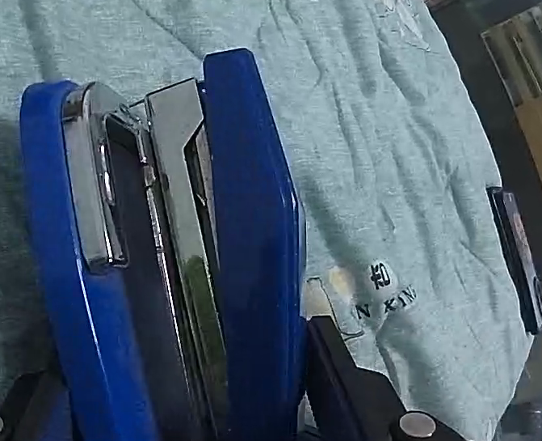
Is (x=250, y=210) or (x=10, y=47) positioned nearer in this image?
(x=250, y=210)

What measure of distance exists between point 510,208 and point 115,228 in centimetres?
58.8

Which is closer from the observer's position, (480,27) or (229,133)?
(229,133)

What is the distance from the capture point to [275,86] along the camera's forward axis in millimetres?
253

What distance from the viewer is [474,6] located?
8.221ft

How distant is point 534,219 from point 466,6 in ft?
4.117

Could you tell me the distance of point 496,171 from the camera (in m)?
0.633

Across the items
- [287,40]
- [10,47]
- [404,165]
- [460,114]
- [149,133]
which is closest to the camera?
[149,133]

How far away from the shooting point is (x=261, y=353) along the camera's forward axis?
101 mm

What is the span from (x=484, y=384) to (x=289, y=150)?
239 mm

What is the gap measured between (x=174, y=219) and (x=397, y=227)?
0.225 meters

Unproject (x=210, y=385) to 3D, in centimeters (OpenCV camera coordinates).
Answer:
(-1.4, 3.9, 11.3)

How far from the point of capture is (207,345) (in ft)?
0.370

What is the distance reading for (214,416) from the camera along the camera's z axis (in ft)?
0.370

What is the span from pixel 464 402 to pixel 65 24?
11.60 inches

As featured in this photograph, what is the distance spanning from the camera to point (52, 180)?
9.5cm

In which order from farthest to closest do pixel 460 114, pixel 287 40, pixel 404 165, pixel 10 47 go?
1. pixel 460 114
2. pixel 404 165
3. pixel 287 40
4. pixel 10 47

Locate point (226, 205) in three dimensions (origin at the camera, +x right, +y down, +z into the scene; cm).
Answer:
(-0.9, -0.3, 10.2)

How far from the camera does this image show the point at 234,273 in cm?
10.2

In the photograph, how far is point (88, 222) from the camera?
0.095 metres

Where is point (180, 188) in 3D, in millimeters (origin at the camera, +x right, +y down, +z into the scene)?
(-21, -7, 113)

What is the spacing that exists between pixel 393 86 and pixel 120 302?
343 mm

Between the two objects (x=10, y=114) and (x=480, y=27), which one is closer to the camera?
(x=10, y=114)
